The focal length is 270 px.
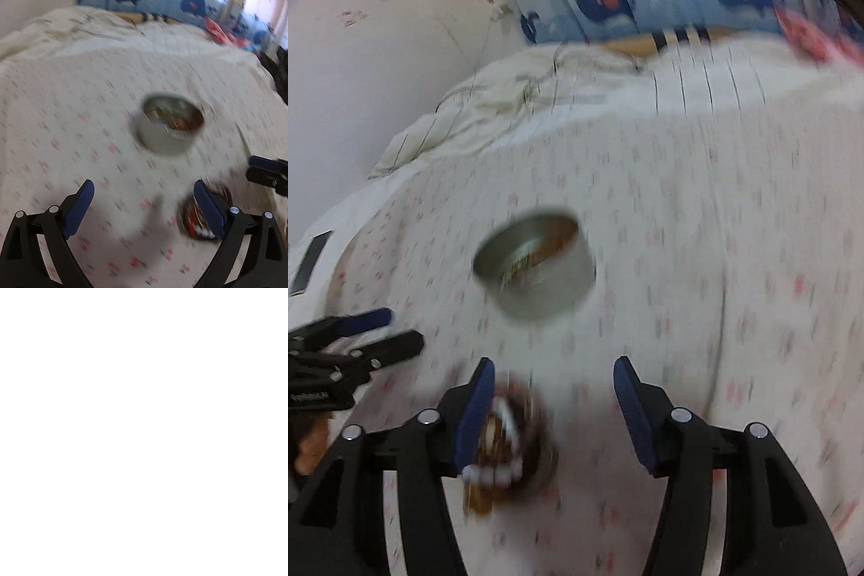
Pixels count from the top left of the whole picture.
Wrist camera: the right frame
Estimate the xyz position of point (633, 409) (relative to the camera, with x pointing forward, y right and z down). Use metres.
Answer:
(0.088, 0.021, 0.043)

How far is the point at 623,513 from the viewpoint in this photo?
11.1cm

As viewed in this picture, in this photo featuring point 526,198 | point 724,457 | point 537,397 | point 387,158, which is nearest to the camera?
point 724,457

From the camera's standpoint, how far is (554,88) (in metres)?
0.61

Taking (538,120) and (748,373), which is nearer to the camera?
(748,373)

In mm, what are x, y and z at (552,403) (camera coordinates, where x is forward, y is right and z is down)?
(174, -16, 79)

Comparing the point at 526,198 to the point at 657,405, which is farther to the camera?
the point at 526,198

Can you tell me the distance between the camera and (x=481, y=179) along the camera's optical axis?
507mm

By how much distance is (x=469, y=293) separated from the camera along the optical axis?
276 millimetres

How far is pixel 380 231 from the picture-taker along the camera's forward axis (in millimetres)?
393

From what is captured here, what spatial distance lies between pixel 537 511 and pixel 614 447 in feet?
0.21

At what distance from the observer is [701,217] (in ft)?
0.72

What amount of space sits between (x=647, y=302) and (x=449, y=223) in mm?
331

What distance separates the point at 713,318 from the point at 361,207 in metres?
0.63

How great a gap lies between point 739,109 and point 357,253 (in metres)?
0.67

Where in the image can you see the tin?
(535, 270)

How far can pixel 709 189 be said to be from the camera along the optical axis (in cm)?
23.7

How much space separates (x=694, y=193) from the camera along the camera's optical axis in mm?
241
